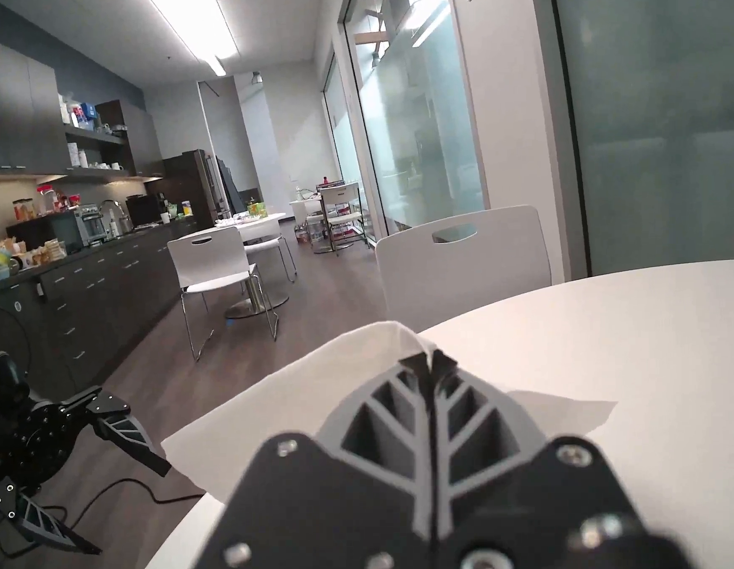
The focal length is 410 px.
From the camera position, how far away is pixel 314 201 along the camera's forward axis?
5692 millimetres

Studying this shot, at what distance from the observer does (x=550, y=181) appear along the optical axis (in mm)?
1133

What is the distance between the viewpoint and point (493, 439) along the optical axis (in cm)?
9.0

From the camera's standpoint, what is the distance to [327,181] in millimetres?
5811

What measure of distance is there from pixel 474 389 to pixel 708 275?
55.9 cm

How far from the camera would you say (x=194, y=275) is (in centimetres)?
277.5

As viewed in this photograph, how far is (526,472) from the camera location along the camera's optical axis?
0.230 feet

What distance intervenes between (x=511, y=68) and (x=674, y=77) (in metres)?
0.568

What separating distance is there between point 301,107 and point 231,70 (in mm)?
1191

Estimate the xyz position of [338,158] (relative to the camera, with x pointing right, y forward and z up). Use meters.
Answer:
(-0.480, 6.199, 1.917)

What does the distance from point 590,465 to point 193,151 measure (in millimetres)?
6379

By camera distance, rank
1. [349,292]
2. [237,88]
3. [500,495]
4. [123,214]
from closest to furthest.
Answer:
[500,495] < [349,292] < [123,214] < [237,88]

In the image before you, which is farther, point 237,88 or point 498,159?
point 237,88

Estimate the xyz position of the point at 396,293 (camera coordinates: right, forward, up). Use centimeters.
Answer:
(6.9, 102.0, -2.4)

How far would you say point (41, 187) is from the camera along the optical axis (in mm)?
3069

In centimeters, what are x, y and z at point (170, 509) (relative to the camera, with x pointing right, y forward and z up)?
(-73.0, 147.9, -82.2)

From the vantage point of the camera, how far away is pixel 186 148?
614.5 cm

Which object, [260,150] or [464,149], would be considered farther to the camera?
[260,150]

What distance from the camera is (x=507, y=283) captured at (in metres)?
1.060

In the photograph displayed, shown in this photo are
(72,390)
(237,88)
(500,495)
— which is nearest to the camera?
(500,495)

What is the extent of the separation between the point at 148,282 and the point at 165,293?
0.391 metres

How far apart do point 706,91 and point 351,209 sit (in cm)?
486.8

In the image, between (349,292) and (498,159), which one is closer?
(498,159)
